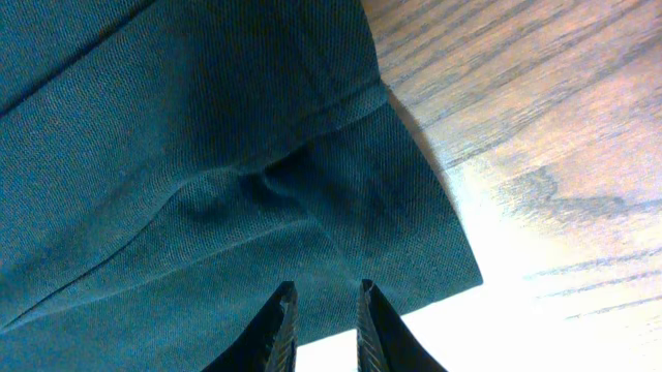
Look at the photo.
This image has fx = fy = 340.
Q1. I need the offset from my fingertips to the dark cloth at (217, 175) along my own left/right, up/down and forward/back axes. Report lengths in inches. Answer in a sentence.
A1. It needs 1.5 inches to the left, 1.0 inches up and 1.3 inches forward.

